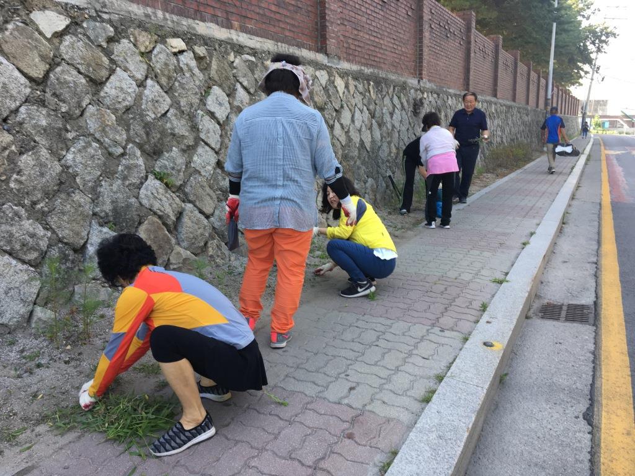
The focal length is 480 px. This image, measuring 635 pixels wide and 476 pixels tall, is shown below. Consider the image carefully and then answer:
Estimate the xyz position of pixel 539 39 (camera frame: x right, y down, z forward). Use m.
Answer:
(11.43, -10.22, 24.66)

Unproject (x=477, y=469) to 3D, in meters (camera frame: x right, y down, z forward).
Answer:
(0.81, 1.18, 2.43)

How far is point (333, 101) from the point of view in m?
6.97

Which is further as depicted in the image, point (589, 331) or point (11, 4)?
point (589, 331)

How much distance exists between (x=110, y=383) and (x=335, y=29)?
6.10 meters

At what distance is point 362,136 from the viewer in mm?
7703

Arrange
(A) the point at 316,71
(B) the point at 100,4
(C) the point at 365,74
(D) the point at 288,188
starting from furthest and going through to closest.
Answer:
1. (C) the point at 365,74
2. (A) the point at 316,71
3. (B) the point at 100,4
4. (D) the point at 288,188

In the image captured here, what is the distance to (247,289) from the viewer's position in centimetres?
344

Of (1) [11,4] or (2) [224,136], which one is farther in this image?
(2) [224,136]

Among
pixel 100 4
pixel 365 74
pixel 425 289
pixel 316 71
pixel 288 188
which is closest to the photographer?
pixel 288 188

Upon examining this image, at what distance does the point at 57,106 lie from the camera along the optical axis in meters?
3.43

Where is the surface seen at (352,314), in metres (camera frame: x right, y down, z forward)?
(0.29, 0.64, 3.98)

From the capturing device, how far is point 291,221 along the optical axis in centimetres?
312

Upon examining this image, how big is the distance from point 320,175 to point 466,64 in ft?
39.5

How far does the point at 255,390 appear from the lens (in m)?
2.67

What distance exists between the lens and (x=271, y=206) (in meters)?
3.11

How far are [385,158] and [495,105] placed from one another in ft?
35.4

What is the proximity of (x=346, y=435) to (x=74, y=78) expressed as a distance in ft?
10.3

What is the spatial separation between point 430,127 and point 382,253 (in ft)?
11.1

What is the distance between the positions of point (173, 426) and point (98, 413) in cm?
48

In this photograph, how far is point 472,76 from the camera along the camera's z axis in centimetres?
1405

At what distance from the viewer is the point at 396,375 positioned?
298 cm

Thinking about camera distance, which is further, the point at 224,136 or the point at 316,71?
the point at 316,71
